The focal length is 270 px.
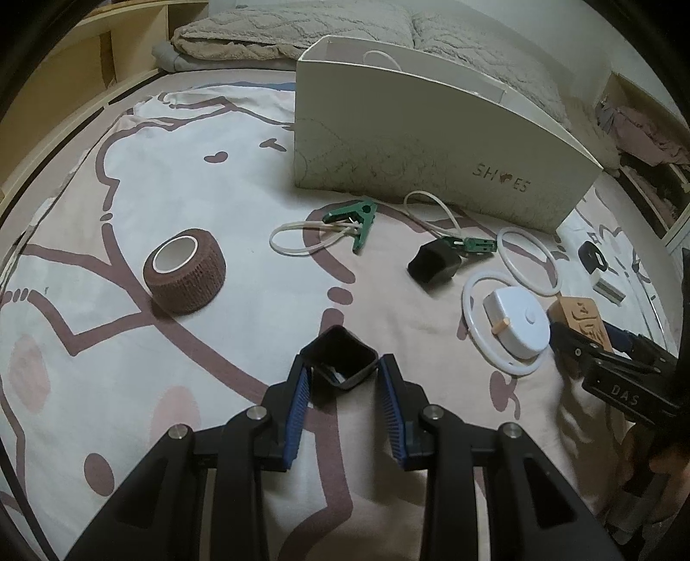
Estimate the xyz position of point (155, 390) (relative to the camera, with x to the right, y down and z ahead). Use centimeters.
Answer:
(-9.2, 4.7, 10.1)

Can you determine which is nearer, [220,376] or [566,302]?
[220,376]

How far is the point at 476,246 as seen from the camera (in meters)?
0.172

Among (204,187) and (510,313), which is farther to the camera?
(204,187)

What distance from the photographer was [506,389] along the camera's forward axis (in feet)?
0.427

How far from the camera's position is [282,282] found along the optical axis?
15.0 cm

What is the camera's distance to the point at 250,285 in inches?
5.73

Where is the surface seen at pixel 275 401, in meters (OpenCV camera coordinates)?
(-0.023, 0.037, 0.085)

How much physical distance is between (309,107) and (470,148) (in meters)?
0.125

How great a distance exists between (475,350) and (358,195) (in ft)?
0.497

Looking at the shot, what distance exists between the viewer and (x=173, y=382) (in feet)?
0.348

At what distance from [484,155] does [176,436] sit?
252 mm

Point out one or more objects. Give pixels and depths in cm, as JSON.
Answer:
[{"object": "brown bandage roll", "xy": [186, 270], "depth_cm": 11.4}, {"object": "small black square cup", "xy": [339, 360], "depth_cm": 10.7}]

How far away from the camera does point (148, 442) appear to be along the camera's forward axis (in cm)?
8.6

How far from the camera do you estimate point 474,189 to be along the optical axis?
20.2 cm

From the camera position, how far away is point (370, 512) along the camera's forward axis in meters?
0.089

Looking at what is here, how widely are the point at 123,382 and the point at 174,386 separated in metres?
0.034

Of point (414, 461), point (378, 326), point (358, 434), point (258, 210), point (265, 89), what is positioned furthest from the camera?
point (265, 89)
